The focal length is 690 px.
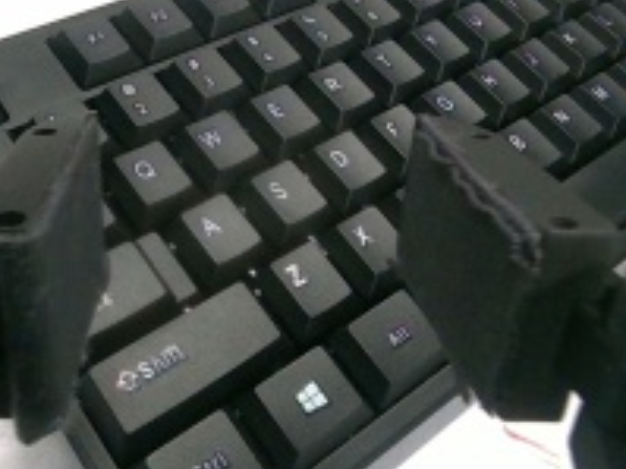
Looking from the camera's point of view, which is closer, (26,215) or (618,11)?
(26,215)

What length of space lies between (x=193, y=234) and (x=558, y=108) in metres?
0.110

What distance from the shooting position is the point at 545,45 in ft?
0.677

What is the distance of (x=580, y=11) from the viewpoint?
0.746 feet

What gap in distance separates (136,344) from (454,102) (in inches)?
4.15

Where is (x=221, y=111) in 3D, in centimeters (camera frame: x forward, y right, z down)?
(15.8, -2.2, -2.9)

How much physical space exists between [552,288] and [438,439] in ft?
0.255

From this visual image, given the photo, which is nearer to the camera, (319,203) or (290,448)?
(290,448)

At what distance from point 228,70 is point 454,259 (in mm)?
90

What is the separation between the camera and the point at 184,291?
134 millimetres

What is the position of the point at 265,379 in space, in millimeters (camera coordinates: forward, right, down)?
(134, -10, 28)

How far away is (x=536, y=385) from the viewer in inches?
3.55

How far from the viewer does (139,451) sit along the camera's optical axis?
4.67 inches

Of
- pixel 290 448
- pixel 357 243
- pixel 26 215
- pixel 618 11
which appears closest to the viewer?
pixel 26 215

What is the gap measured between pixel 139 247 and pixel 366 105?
71 mm

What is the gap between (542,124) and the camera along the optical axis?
0.192m

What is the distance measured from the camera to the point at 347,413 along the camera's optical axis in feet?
0.424

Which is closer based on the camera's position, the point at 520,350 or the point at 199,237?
the point at 520,350

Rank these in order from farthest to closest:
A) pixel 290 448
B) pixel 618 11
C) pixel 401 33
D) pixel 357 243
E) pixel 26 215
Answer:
pixel 618 11, pixel 401 33, pixel 357 243, pixel 290 448, pixel 26 215

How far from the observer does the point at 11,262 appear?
7.2 centimetres

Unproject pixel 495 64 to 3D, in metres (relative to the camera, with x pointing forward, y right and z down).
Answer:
(0.196, 0.049, -0.046)

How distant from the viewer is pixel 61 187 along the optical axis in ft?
0.277

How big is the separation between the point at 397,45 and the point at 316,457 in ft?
0.371
